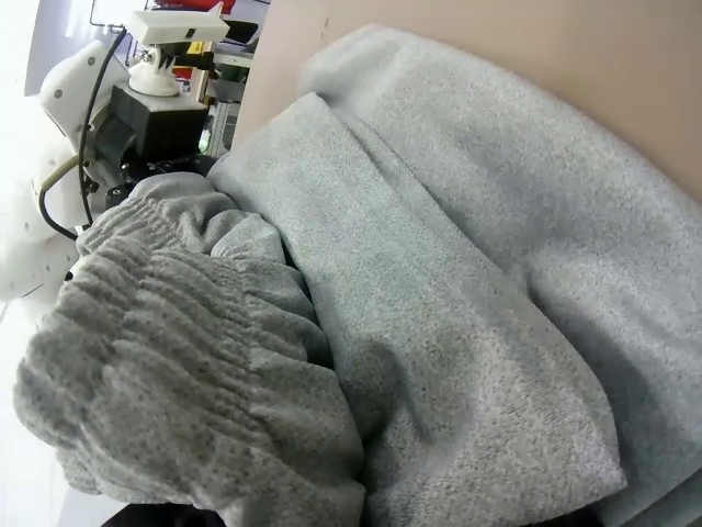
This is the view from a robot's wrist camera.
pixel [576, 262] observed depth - 5 in
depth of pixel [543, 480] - 3 in
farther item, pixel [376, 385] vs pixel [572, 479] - Pixel [376, 385]
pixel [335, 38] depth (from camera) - 12 in
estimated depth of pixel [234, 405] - 3 in
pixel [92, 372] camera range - 3 in
